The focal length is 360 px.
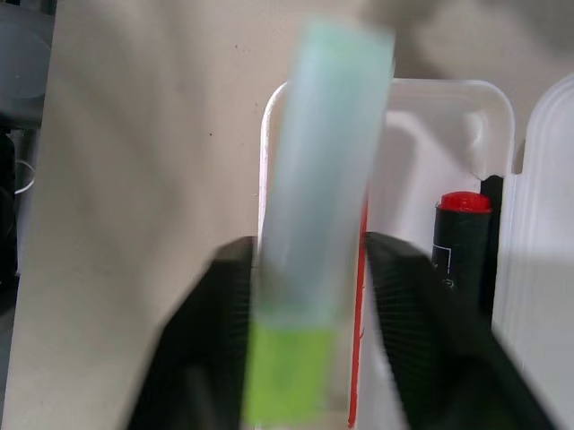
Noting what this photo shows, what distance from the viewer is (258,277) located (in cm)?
9.6

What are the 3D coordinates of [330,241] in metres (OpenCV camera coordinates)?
(0.012, 0.007, 0.091)

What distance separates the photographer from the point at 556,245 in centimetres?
12.0

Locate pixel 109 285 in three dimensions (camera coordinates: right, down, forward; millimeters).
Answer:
(-75, 31, 153)

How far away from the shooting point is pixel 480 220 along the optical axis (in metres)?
0.130

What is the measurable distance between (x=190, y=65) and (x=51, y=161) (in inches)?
2.79

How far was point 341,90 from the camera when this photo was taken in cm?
8.4

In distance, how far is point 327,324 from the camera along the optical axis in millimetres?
97

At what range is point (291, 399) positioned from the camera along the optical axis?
100 millimetres

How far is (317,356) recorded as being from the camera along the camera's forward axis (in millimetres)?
97

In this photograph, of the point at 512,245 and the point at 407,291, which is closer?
the point at 407,291

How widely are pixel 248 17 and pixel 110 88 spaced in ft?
0.206

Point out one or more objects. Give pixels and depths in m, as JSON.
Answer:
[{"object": "pale mint-green marker", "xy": [318, 179], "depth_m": 0.087}]

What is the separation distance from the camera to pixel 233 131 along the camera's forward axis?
144mm

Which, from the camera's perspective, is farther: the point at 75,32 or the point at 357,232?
the point at 75,32

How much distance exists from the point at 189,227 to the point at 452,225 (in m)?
0.105

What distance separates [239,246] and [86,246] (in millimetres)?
94

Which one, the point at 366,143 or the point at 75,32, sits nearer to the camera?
the point at 366,143
